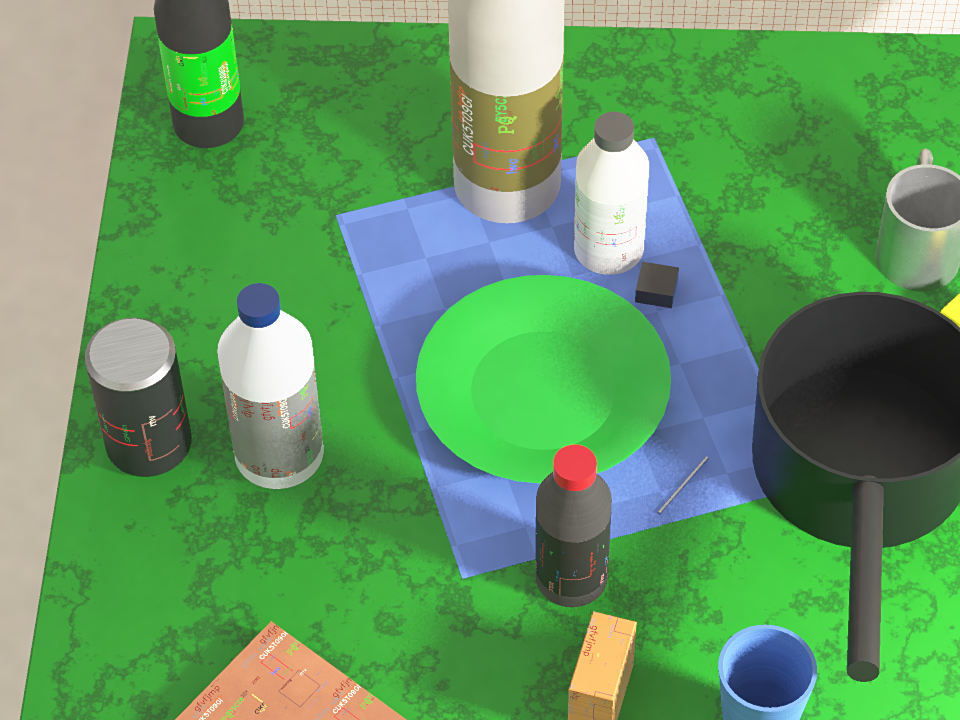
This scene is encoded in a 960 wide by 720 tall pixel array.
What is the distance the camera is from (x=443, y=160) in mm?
2132

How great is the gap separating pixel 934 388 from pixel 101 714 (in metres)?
0.675

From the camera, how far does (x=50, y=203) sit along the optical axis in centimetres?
310.8

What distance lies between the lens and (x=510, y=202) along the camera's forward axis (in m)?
2.071

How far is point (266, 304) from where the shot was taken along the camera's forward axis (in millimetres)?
1807

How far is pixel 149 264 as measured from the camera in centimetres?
207.3

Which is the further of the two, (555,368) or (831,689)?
(555,368)

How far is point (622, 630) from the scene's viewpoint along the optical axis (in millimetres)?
1798

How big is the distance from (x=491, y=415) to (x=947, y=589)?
0.368 metres

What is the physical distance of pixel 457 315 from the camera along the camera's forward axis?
2014 mm

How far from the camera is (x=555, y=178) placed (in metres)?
2.083

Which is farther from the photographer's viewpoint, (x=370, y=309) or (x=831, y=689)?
(x=370, y=309)

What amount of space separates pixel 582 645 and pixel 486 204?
1.434 ft

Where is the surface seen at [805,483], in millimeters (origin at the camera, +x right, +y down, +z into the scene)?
(236, 90, 1866)

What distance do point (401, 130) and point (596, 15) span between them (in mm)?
366

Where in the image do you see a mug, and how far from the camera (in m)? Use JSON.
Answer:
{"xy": [921, 227], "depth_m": 1.987}

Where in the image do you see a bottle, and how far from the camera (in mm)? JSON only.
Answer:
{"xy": [270, 392], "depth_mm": 1843}

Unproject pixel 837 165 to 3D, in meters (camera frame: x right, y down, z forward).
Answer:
(0.295, -0.160, 2.123)
